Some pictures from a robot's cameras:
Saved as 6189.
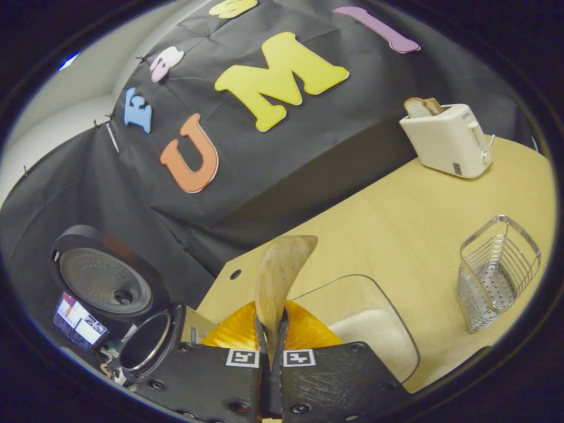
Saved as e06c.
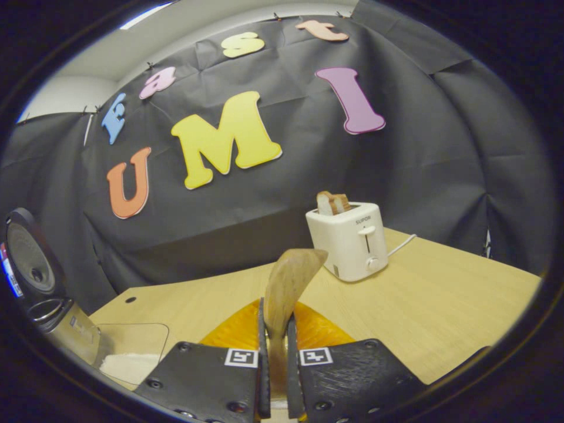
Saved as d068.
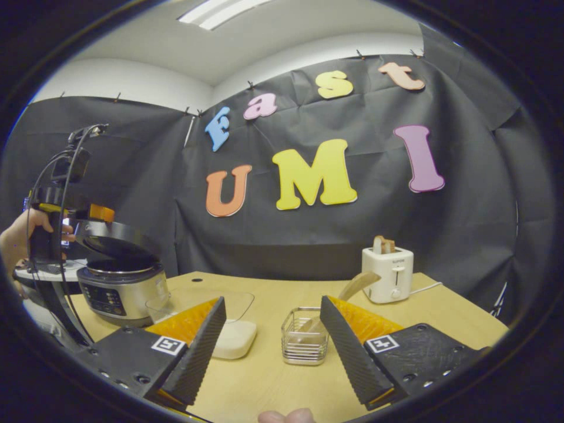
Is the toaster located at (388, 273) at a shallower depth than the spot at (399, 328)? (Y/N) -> N
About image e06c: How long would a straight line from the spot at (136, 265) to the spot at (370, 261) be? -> 91.2 centimeters
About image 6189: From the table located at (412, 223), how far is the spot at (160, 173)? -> 97.2 centimeters
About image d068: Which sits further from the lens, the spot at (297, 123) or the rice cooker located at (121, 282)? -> the spot at (297, 123)
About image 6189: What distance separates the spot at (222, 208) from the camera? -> 74.7 centimeters
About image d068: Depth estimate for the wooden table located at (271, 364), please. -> 23.1 centimeters
